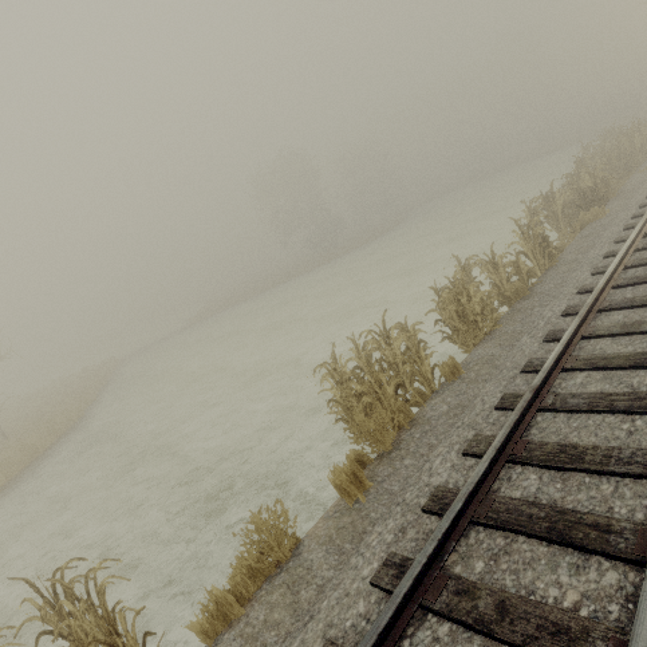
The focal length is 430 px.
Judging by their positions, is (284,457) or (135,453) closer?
(284,457)

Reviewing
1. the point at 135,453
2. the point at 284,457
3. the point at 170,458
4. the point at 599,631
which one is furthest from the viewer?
the point at 135,453

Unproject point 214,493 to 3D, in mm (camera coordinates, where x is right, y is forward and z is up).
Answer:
(-2307, 8717, -3592)

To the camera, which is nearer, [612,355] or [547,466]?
[547,466]

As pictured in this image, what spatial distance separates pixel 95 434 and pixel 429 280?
15583mm

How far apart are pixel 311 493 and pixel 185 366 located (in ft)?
58.8

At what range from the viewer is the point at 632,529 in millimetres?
3524

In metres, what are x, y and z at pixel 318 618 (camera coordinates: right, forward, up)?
(-0.06, 3.88, -2.75)

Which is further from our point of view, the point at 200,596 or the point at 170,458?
the point at 170,458

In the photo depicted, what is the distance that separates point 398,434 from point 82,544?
7.45m

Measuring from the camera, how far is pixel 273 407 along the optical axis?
475 inches

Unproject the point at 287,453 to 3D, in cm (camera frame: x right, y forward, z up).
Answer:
(-82, 917, -284)

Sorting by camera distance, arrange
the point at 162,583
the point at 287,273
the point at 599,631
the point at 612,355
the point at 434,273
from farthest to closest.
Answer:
the point at 287,273 > the point at 434,273 > the point at 162,583 > the point at 612,355 > the point at 599,631

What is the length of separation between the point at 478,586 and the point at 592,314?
17.8ft

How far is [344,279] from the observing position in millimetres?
29896

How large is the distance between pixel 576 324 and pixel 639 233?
4912 millimetres

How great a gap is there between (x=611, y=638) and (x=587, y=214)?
13837mm

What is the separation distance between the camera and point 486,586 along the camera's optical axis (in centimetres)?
350

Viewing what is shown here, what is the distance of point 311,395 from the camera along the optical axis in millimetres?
11805

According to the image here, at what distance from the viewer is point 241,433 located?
1121 cm

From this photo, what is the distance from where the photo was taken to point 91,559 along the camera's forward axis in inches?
319

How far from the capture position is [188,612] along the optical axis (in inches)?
229
